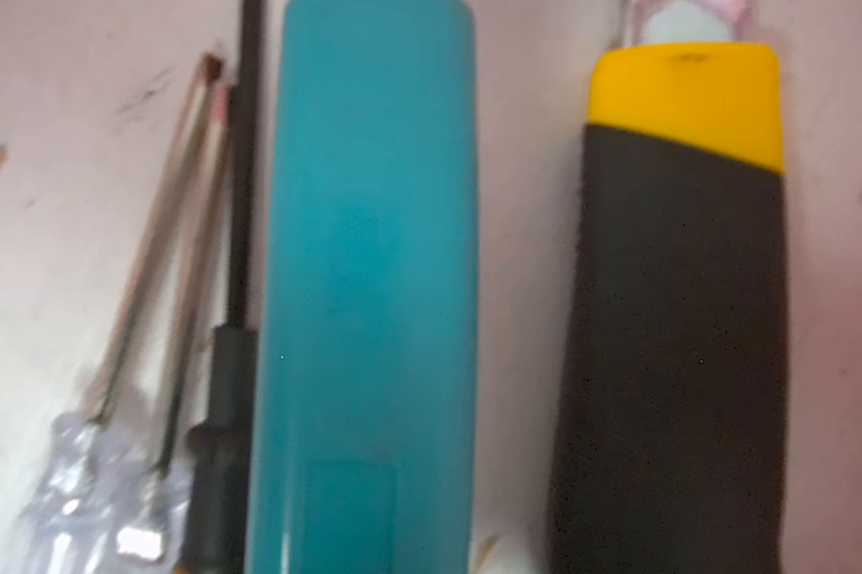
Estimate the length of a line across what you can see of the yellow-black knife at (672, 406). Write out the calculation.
Real size: about 3.6 cm
Opposite edges: (557, 409), (788, 403)
Apparent size = sqrt((788 - 557)^2 + (409 - 403)^2) = 231 px
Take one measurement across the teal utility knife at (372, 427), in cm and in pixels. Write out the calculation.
Real size: about 2.7 cm
Opposite edges: (254, 423), (474, 432)
Apparent size = sqrt((474 - 254)^2 + (432 - 423)^2) = 220 px
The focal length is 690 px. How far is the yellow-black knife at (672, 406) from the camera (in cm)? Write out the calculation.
Depth = focal length * real size / apparent size = 690 * 3.6 / 231 = 10.8 cm
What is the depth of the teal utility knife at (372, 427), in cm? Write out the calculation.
Depth = focal length * real size / apparent size = 690 * 2.7 / 220 = 8.5 cm
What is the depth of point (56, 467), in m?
0.13
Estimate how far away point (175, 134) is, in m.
0.14
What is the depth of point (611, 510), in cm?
11.2
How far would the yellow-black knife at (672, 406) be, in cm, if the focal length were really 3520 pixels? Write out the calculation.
Depth = focal length * real size / apparent size = 3520 * 3.6 / 231 = 54.9 cm
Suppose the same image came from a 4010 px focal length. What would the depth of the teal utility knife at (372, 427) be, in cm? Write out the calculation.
Depth = focal length * real size / apparent size = 4010 * 2.7 / 220 = 49.2 cm
